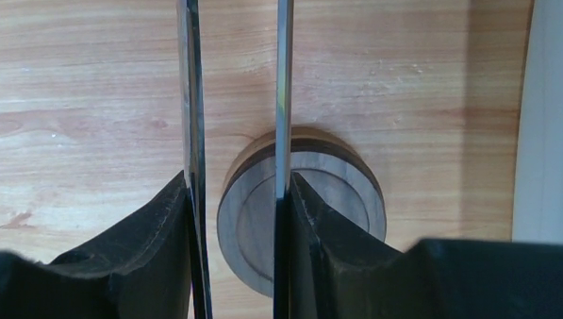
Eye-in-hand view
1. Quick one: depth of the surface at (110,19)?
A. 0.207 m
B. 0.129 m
A
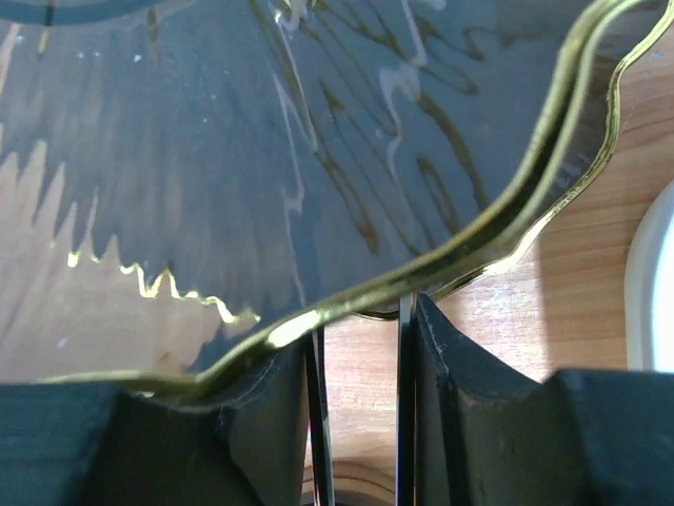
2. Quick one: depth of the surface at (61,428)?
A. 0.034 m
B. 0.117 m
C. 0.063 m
A
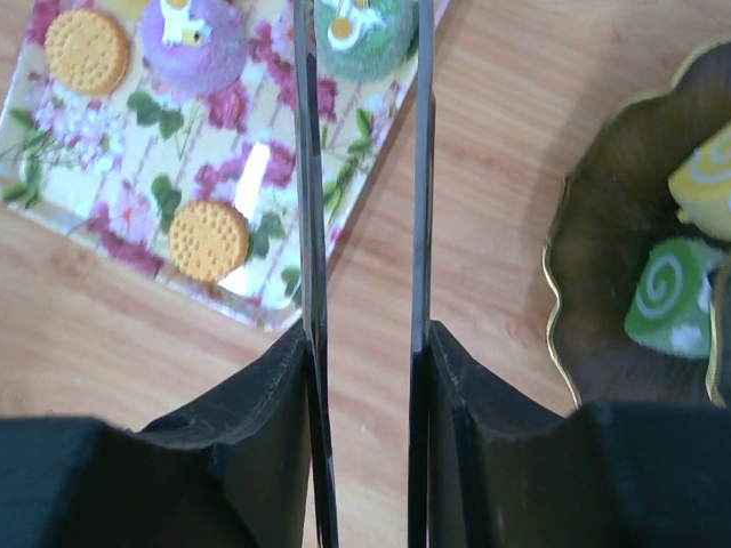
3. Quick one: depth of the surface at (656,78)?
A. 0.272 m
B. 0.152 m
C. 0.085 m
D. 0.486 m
A
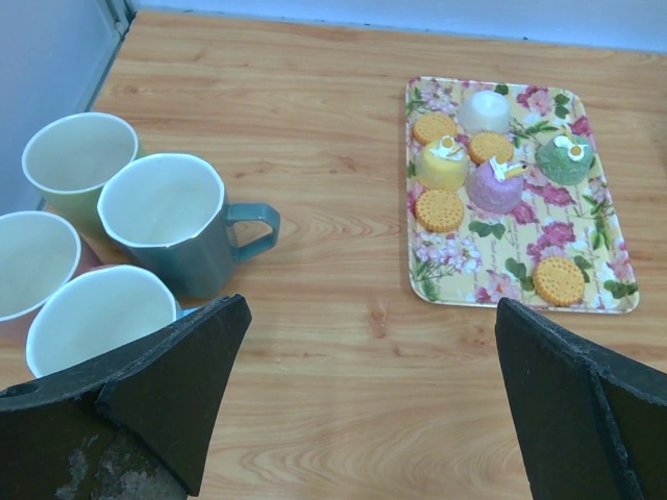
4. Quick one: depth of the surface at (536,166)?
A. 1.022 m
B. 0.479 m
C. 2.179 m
B
